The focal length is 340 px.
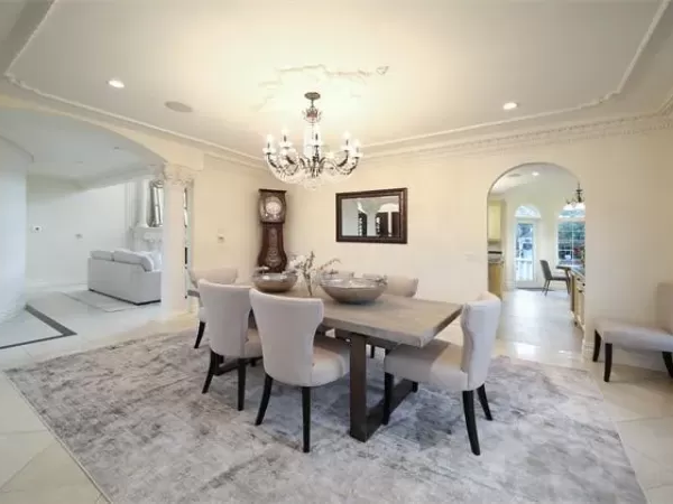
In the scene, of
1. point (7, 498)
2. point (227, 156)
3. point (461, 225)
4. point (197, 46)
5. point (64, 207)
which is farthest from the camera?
point (64, 207)

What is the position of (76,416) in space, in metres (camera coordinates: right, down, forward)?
(-1.78, 1.13, 2.34)

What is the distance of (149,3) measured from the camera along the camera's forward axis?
188cm

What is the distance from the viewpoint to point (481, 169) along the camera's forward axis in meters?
4.30

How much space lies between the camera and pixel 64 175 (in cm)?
778

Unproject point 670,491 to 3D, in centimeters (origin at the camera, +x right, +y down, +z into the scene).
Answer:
(167, 120, 174)

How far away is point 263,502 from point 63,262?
358 inches

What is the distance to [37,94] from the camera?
3053 millimetres

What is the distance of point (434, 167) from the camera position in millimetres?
4670

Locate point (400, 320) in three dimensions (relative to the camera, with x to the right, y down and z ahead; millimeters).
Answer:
(406, 435, 2176)

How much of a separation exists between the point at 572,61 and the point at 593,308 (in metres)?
2.52

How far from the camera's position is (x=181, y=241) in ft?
16.0

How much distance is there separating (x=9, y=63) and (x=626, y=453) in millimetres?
4889

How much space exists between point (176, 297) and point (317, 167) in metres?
3.15

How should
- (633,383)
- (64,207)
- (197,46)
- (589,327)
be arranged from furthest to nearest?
(64,207) > (589,327) > (633,383) > (197,46)

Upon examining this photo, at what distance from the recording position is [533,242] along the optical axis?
9485mm

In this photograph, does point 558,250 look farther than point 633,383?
Yes

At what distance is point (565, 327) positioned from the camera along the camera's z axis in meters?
4.88

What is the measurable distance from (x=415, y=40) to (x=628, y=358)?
11.9ft

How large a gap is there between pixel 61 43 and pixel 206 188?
2.95m

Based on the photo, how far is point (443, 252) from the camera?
183 inches

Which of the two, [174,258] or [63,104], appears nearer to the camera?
[63,104]

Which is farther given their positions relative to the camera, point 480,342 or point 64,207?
point 64,207
